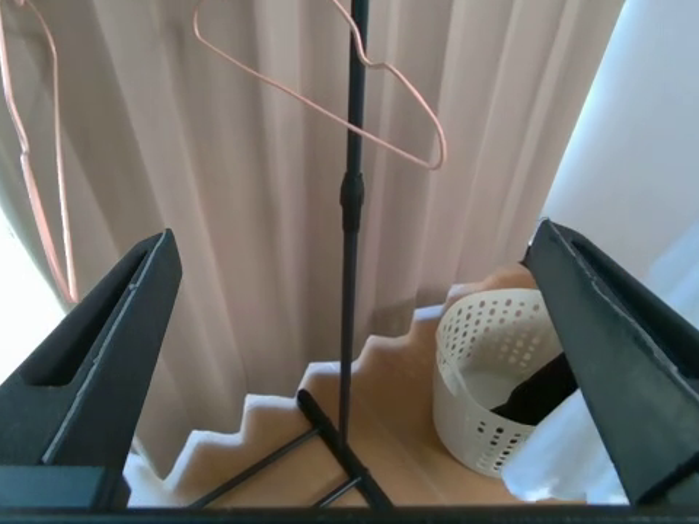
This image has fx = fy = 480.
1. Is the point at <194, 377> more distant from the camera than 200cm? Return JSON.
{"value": false}
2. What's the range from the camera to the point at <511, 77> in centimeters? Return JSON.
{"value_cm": 114.9}
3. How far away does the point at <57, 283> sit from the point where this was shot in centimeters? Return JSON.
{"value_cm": 71.1}
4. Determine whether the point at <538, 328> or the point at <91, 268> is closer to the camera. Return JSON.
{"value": "point at <91, 268>"}
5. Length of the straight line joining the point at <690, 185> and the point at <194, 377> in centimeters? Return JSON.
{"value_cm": 139.4}
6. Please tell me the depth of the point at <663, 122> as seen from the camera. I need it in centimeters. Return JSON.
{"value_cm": 131.4}
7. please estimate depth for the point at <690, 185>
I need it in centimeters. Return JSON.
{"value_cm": 132.7}
